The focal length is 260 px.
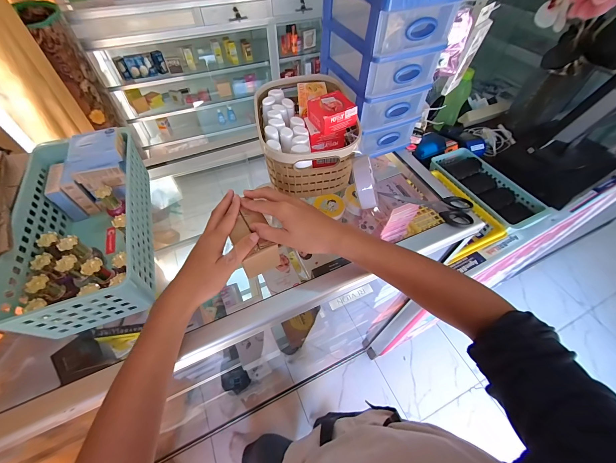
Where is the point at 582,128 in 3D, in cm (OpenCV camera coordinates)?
(72.7, -27.1, 69.3)

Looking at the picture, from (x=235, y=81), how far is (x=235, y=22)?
1.083 feet

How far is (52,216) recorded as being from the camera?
1.235ft

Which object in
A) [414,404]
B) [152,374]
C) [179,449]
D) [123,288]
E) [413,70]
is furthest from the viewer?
[414,404]

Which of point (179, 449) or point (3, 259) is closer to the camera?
point (3, 259)

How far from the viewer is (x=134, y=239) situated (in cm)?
32.8

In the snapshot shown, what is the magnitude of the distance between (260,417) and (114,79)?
2.04 meters

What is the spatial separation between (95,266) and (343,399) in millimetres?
1147

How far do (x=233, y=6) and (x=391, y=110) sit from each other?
1371 millimetres

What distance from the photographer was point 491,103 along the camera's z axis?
983 millimetres

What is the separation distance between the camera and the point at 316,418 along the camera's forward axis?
110.3cm

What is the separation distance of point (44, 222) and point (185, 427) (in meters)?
1.09

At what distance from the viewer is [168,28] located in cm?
145.3

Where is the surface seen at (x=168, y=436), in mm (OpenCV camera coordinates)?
(-552, 809, 1031)

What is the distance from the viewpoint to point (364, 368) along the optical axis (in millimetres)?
1224

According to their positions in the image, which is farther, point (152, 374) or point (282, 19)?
point (282, 19)

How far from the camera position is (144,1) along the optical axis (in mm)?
1319

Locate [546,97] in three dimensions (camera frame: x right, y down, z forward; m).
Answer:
(0.794, -0.447, 0.871)

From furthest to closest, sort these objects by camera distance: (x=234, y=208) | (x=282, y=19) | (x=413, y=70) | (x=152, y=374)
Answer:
(x=282, y=19) → (x=413, y=70) → (x=234, y=208) → (x=152, y=374)

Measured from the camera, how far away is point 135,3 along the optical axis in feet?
4.29

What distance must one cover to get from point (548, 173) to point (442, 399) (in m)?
0.96

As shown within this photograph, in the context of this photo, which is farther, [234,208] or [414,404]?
[414,404]

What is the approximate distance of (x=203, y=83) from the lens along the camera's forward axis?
5.142 feet
